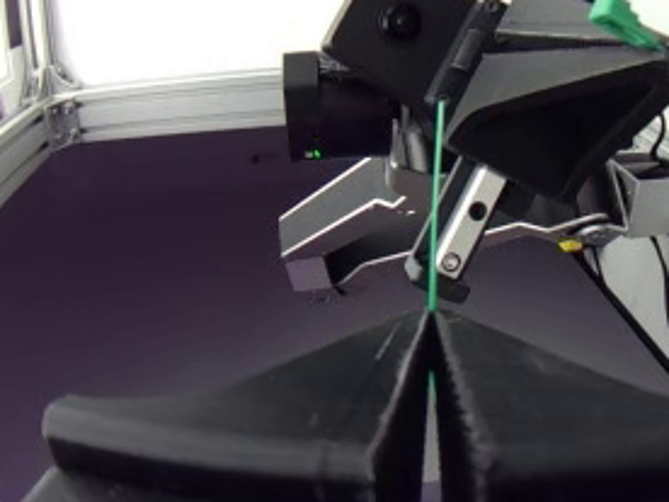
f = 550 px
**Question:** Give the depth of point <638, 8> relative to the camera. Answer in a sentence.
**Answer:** It's about 19.3 inches away.

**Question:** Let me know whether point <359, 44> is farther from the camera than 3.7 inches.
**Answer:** Yes

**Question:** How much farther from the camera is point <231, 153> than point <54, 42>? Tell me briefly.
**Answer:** by 84.3 inches

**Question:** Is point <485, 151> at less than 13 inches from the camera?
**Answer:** Yes

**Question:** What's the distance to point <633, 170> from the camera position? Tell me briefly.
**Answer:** 16.8 inches or so.

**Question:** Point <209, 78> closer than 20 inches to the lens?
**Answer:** No

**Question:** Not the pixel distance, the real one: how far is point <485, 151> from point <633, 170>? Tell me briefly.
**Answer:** Looks like 13.4 inches.

